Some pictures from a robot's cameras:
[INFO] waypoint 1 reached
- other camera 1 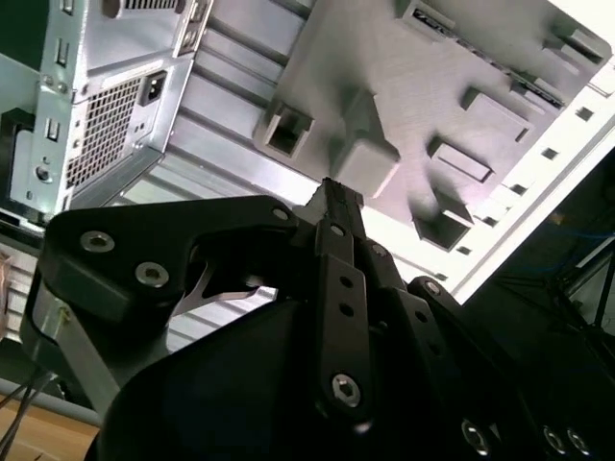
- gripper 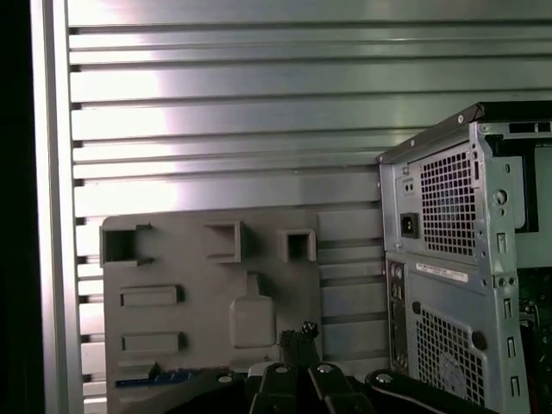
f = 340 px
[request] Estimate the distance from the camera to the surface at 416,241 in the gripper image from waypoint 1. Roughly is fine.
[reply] approx. 32 centimeters
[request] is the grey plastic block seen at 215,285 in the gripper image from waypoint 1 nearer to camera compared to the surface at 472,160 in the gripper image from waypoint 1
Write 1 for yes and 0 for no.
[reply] 0
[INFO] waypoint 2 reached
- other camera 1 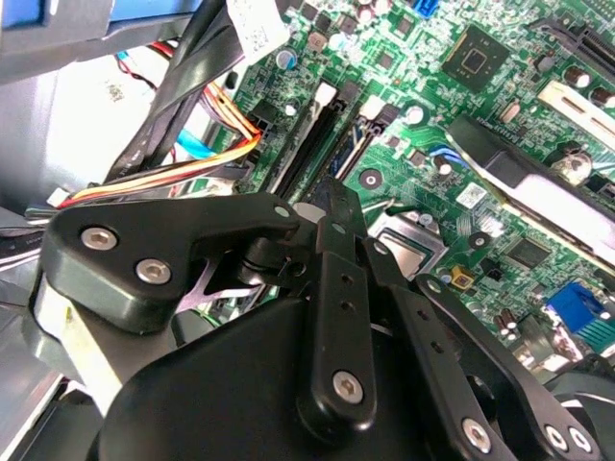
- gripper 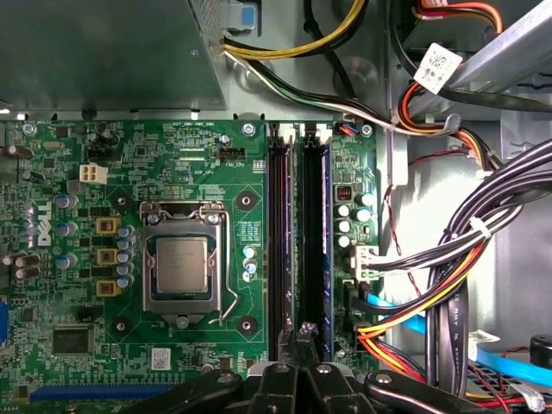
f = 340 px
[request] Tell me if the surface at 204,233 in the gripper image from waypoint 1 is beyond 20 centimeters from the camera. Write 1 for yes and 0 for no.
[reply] 1
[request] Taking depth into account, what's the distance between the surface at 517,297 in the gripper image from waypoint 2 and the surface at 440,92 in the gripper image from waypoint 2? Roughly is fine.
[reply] approx. 16 centimeters
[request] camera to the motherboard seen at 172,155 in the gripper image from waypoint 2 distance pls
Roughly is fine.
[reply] approx. 21 centimeters
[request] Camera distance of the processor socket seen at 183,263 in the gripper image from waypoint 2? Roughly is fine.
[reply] approx. 20 centimeters
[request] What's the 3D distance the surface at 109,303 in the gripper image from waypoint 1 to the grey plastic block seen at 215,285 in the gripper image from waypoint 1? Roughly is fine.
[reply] approx. 11 centimeters
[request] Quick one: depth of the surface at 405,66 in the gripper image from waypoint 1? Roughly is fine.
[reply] approx. 37 centimeters
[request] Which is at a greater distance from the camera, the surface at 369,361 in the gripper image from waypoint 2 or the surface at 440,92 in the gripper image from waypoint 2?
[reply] the surface at 369,361 in the gripper image from waypoint 2
